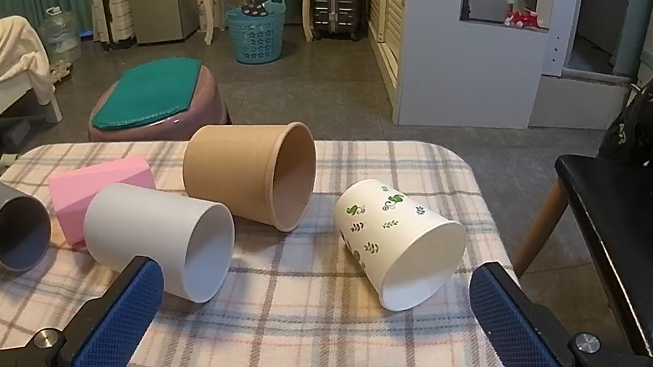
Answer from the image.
Teleop here, how wide is the leaf-print cup at 406,248 so I can set the jaws? Answer in centimetres. Answer in a sentence. Answer: The leaf-print cup at 406,248 is roughly 6.0cm across.
So how far away from us is the leaf-print cup at 406,248 in this picture? Answer in centimetres. Answer in a sentence. Answer: The range from the camera to the leaf-print cup at 406,248 is 20.2cm.
